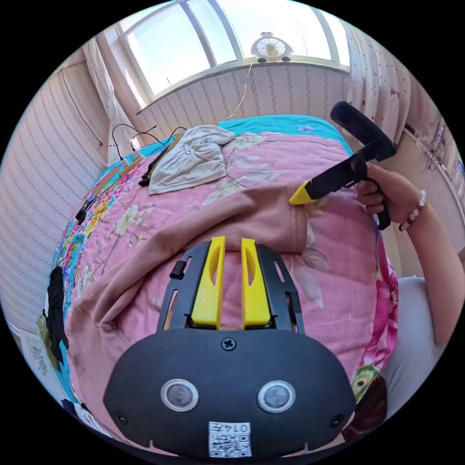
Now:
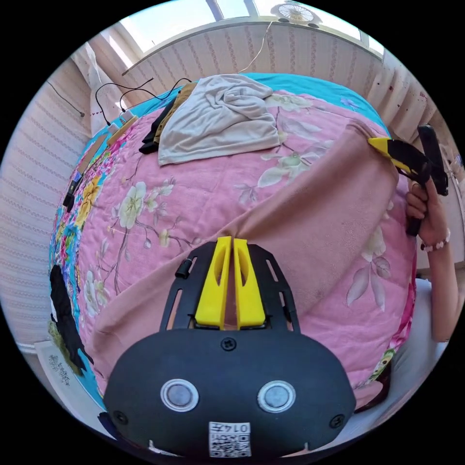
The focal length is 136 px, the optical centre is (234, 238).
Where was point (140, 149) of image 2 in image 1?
[139, 183]
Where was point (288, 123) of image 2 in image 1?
[236, 159]
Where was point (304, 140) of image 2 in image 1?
[243, 169]
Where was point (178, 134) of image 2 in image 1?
[162, 174]
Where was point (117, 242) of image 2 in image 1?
[111, 243]
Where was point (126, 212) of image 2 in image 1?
[121, 224]
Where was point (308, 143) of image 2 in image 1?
[245, 170]
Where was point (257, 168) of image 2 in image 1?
[205, 194]
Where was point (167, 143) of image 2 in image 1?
[155, 179]
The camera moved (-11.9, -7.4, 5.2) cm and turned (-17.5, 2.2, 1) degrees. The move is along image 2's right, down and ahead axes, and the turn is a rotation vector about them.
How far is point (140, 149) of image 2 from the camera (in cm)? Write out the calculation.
In image 1: (139, 183)
Lens distortion: too large to triangulate
Estimated depth: about 25.3 cm
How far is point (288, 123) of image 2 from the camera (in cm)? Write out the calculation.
In image 1: (236, 159)
Lens distortion: too large to triangulate
Estimated depth: about 20.6 cm
